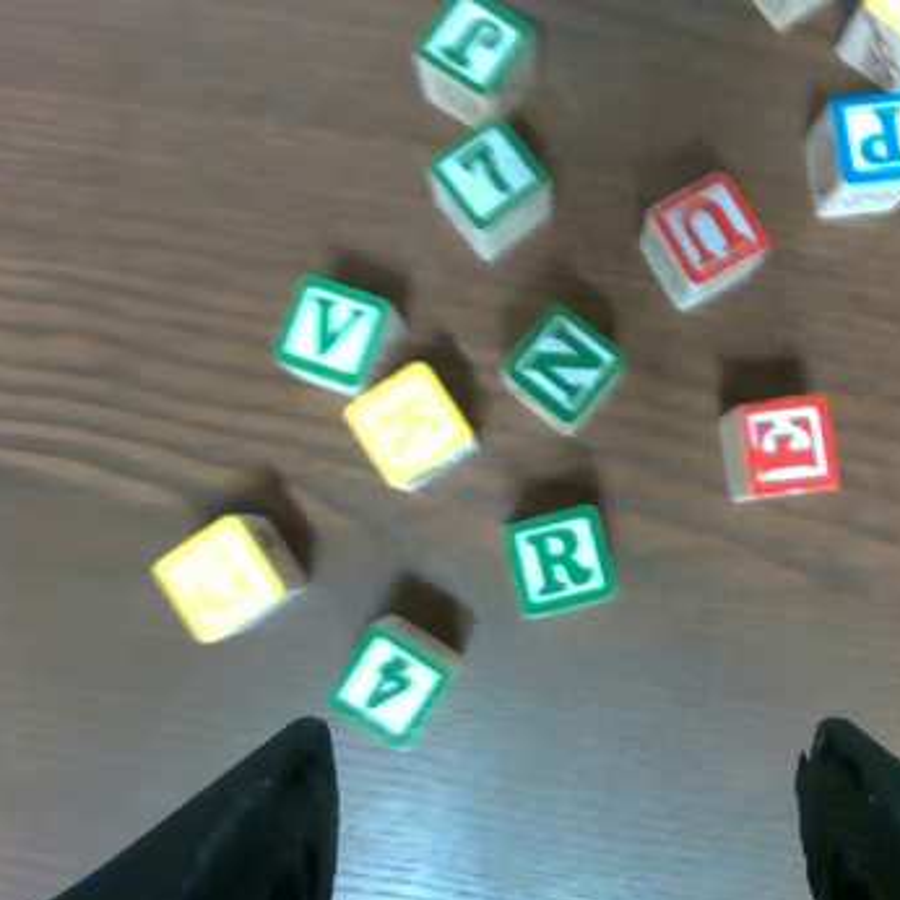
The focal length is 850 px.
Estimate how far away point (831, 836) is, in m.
0.085
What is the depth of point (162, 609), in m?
0.290
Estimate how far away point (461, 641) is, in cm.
29.1
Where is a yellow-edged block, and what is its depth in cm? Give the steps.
Position in the image: (409, 425)
Edge pixels: (380, 383), (438, 469)
Size in the image = sqrt((438 - 380)**2 + (469 - 383)**2) = 104 px
True size ~ 3.3 cm
Depth = focal length * true size / size in the image = 850 * 3.3 / 104 = 27.0 cm
